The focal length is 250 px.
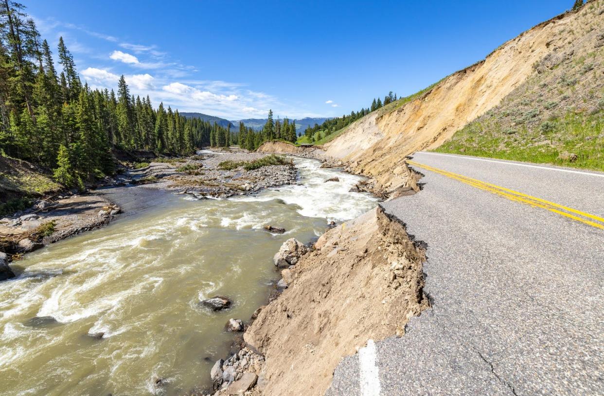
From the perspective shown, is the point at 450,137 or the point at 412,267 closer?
the point at 412,267

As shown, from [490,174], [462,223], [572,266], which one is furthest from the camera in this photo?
[490,174]

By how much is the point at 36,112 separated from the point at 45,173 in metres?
11.5

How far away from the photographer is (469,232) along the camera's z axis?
562 cm

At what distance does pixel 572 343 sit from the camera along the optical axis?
254cm

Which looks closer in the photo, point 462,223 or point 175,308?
point 462,223

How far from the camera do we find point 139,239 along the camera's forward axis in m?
14.5

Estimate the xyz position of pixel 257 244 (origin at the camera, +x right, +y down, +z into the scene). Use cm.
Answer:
(-253, 263, 1396)

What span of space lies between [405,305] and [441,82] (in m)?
48.3

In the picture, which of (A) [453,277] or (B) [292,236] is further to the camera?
(B) [292,236]

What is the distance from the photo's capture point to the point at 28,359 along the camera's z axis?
285 inches

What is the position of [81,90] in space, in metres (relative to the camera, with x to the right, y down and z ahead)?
(-47.25, -23.02, 52.56)

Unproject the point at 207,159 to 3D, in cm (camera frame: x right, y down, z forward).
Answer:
(-2643, -1087, 6856)

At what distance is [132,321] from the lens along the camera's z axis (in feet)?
28.0

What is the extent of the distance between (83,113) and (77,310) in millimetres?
33890

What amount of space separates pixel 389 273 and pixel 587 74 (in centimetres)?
2399

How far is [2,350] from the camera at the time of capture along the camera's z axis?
749 centimetres

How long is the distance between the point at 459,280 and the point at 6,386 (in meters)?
11.4

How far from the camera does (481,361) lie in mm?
2543

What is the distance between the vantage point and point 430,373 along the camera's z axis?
2.55 metres

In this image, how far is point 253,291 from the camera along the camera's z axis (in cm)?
1001

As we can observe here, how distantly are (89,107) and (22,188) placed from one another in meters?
31.9

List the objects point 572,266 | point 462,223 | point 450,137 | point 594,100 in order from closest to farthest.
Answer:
point 572,266
point 462,223
point 594,100
point 450,137
